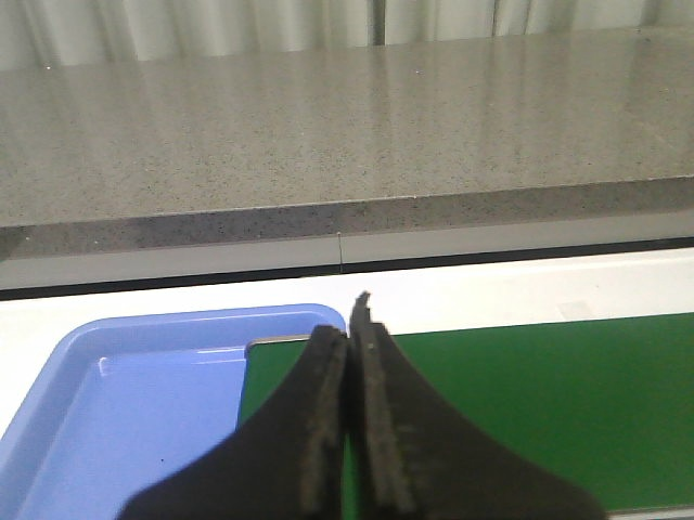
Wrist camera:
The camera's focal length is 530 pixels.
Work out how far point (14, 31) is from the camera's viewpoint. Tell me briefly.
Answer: Estimated at 41 inches.
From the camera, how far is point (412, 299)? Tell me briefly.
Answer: That's 22 inches.
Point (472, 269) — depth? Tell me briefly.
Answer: Roughly 24 inches.
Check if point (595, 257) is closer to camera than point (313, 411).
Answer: no
